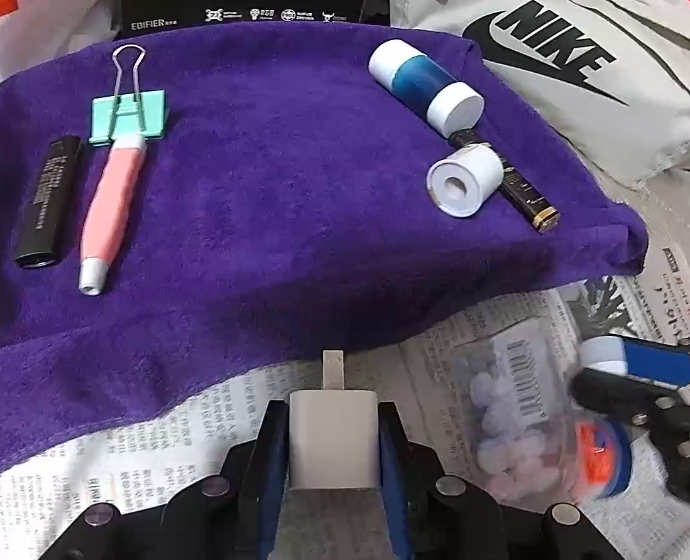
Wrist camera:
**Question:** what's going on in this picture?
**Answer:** a black gripper is holding a white block-like object over newspaper, next to a purple towel with a binder clip, a pink-handled tool and a few other small things on it.

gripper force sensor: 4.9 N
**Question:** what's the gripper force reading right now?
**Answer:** 4.9 N

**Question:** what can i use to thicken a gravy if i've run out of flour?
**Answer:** cornstarch mixed with cold water

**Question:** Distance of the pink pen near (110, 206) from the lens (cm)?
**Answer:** 13.6 cm.

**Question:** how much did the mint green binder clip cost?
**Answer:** can't tell from the photo

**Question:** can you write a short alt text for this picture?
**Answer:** a gripper holds a small white block near a purple towel with assorted small items on it.

